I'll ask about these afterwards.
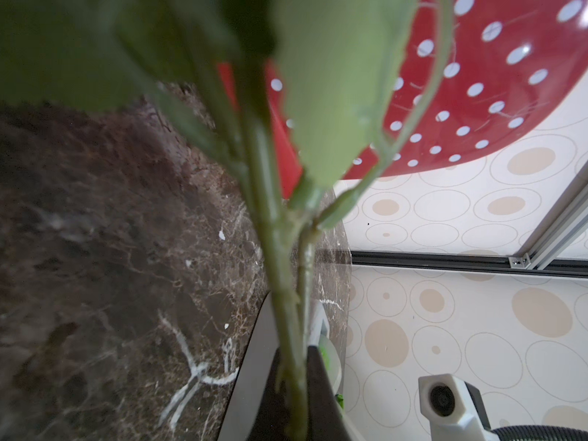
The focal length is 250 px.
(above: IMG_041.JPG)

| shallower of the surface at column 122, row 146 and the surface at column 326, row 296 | The surface at column 122, row 146 |
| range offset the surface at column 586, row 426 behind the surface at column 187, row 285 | 0.325 metres |
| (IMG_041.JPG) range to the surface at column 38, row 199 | 0.078 metres |
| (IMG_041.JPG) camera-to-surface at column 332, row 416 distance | 0.063 metres |
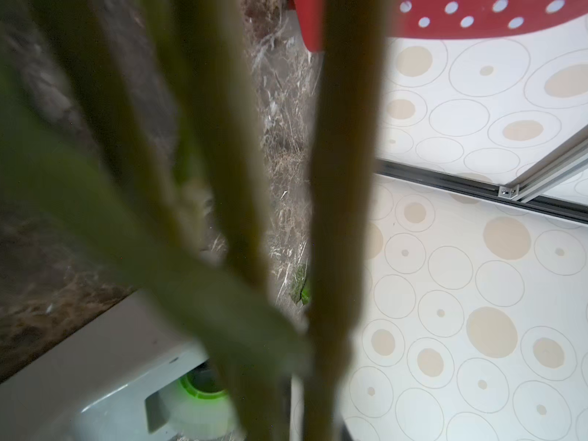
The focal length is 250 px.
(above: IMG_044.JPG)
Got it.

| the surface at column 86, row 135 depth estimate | 0.083 metres |
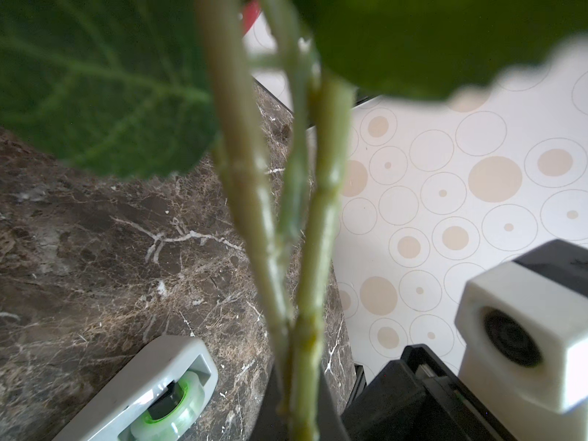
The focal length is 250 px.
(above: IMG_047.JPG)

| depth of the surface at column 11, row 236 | 0.166 metres |
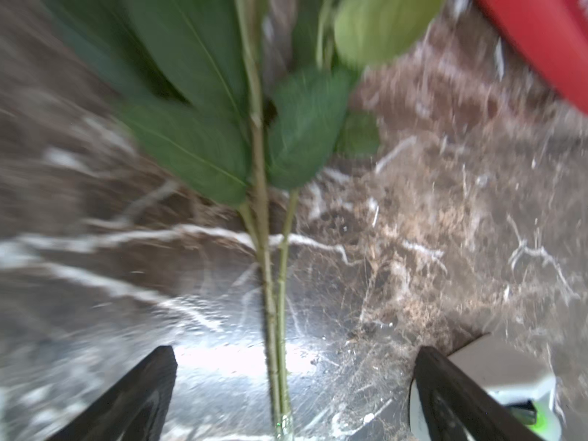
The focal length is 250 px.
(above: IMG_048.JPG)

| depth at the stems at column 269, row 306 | 0.145 metres |
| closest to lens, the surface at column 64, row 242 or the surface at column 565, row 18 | The surface at column 64, row 242 |
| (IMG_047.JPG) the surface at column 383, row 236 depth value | 0.711 metres |
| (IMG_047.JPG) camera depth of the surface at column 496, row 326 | 0.091 metres |
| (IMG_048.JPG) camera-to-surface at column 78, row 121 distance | 0.101 metres |
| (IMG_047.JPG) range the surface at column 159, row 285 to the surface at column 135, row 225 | 0.060 metres |
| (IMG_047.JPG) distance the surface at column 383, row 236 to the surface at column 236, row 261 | 0.493 metres |
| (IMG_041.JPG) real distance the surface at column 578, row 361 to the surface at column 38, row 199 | 0.843 metres |
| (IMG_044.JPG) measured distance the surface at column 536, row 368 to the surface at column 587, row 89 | 0.539 metres |
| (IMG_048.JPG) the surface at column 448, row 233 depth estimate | 0.203 metres |
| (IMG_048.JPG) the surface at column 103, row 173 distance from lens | 0.107 metres |
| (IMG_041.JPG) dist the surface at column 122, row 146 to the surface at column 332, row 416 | 0.117 metres |
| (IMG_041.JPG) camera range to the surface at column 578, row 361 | 0.507 metres |
